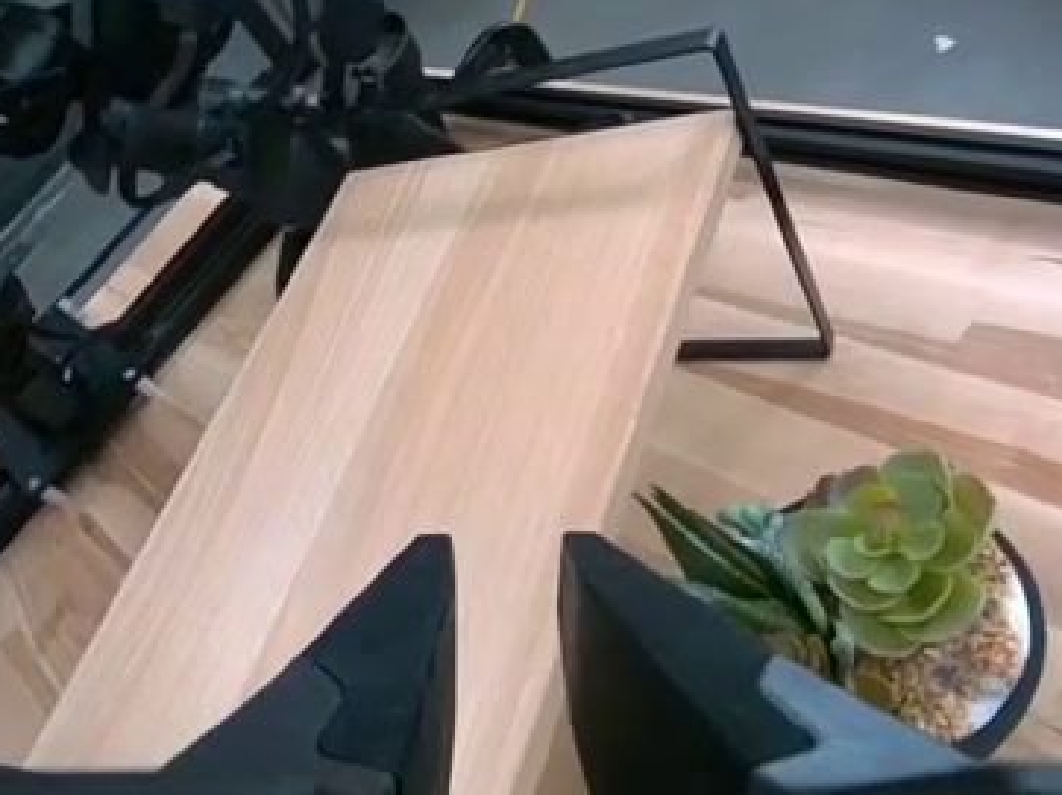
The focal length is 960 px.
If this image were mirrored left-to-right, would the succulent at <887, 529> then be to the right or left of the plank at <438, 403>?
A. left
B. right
A.
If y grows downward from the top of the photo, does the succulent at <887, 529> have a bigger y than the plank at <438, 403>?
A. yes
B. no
A.
